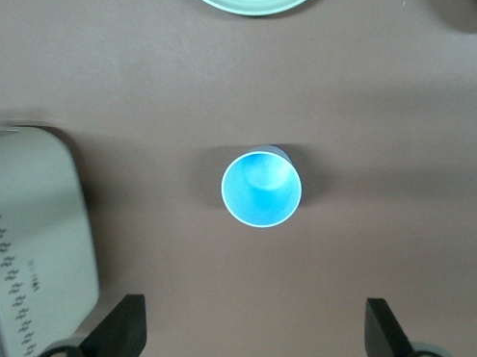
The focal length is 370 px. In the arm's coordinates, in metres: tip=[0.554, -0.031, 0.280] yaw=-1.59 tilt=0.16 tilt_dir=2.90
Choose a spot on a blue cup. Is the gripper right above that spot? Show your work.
Blue cup: pixel (260, 185)
Going straight down, the gripper lands at: (279, 172)
Offset right in the picture: about -0.022 m
Offset up in the picture: about -0.015 m
Picture right, in the arm's axes = (cos(yaw), sin(yaw)) = (cos(-1.59), sin(-1.59)) = (-0.019, -1.000)
Picture up, in the arm's axes = (-sin(yaw), cos(yaw)) = (1.000, -0.019)
Move = offset right * picture right + offset up * picture up = -0.022 * (-0.019, -1.000) + (-0.015) * (1.000, -0.019) = (-0.015, 0.022) m
New position = tip + move = (0.554, -0.031) + (-0.015, 0.022) = (0.539, -0.009) m
Length of the move = sqrt((-0.015)^2 + 0.022^2) = 0.027 m
Lined up (within 0.02 m)? 0.027 >= 0.02, so no
